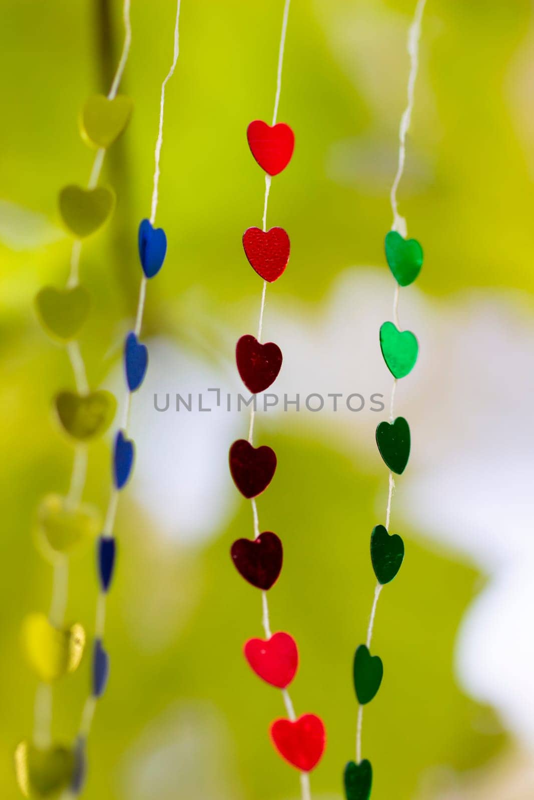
How much distance lies between the glittery red heart at (257,363) and the blue heart at (122,459), point to point? (in m)
0.070
Quick one: depth of the glittery red heart at (257,363)? (in m)
0.436
Estimate depth: the gold heart at (104,119). (in m)
0.431
Depth of the blue heart at (122,459) from the viewer? (in m)
0.442
What distance is the metallic red heart at (267,251) from the camera at? (in m)
0.445
What's the camera depth reading for the red heart at (251,467)? (in m)
0.430
If I'm looking through this camera, how far away is the spot at pixel (364,673)? (in m)
0.434
What is the depth value of the spot at pixel (88,420)? (in m)
0.423
